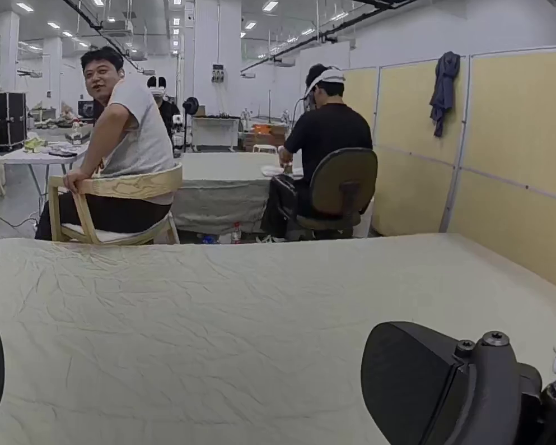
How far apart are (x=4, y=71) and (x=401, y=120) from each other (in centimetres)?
830.6

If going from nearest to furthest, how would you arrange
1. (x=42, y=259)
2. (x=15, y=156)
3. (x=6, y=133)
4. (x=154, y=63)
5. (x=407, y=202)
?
(x=42, y=259) → (x=15, y=156) → (x=407, y=202) → (x=6, y=133) → (x=154, y=63)

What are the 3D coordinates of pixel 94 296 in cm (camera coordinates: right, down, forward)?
(-45.6, 21.0, 72.2)

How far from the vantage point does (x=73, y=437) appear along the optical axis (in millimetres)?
363

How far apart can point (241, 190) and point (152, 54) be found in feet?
20.748

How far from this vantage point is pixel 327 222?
5.858 feet

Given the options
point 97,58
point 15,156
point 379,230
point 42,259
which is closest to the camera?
point 42,259

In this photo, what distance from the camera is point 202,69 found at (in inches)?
228.26

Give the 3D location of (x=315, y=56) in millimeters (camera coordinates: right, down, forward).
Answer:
(539, -1926, 3489)

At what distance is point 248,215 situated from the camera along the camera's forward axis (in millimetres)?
2173

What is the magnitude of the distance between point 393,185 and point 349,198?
35.11 inches

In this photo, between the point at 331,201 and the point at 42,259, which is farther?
the point at 331,201

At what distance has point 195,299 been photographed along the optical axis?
0.800 m

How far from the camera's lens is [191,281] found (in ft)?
2.892

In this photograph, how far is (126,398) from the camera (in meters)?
0.473

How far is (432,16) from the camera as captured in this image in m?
6.049

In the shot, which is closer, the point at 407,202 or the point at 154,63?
the point at 407,202

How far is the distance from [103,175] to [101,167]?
0.036 meters

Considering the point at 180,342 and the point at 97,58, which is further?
the point at 97,58

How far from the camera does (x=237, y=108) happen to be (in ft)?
20.866

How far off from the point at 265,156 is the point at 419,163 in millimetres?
1484

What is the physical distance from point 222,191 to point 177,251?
105.6cm

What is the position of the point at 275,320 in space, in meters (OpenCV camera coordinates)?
(0.002, 0.239, 0.769)
